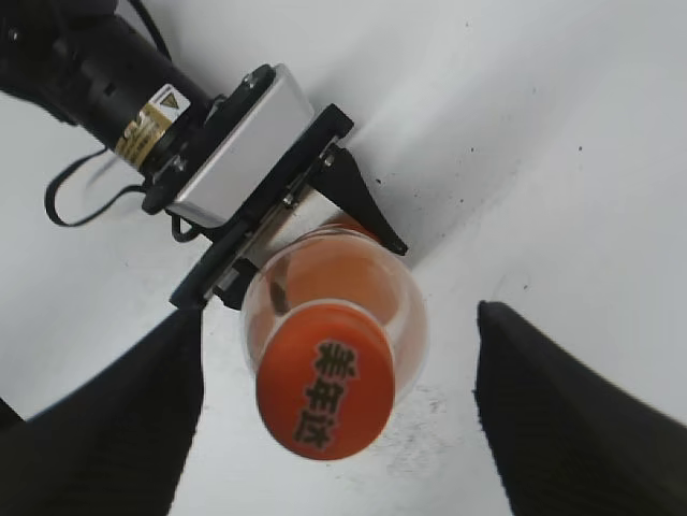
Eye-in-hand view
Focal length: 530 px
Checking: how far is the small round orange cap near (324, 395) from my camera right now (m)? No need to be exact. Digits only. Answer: 0.11
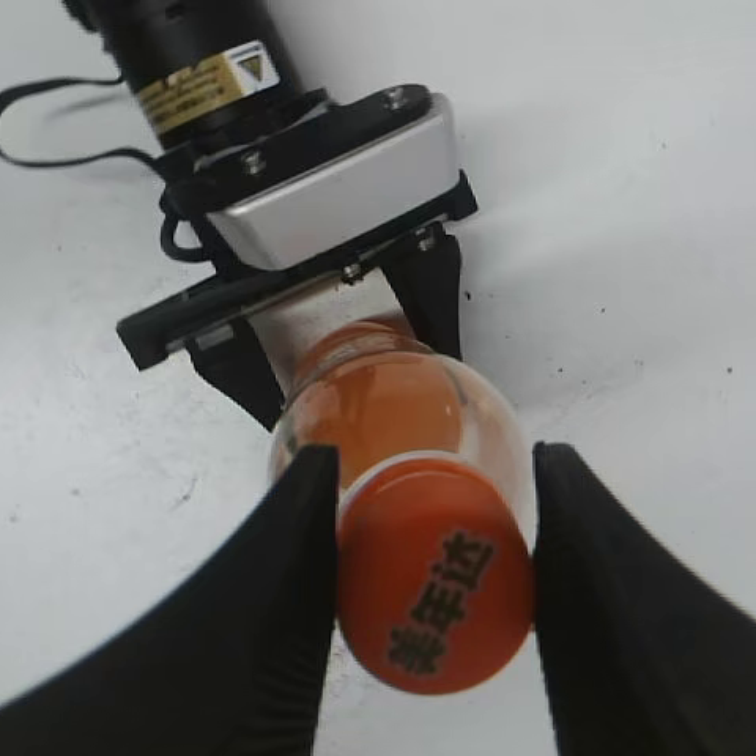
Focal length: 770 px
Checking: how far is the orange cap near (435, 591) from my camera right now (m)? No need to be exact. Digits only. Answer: 0.11
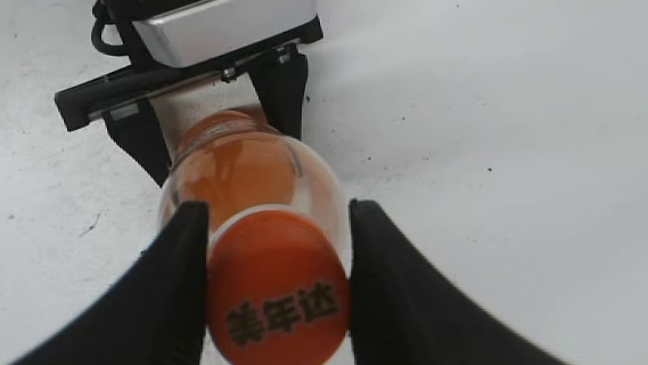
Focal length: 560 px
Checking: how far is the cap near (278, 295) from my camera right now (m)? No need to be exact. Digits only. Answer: 0.11
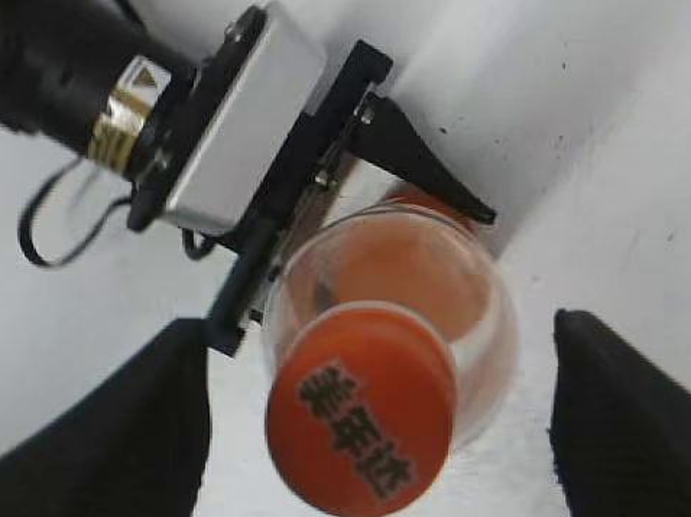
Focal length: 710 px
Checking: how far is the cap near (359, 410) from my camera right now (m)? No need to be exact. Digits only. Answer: 0.11
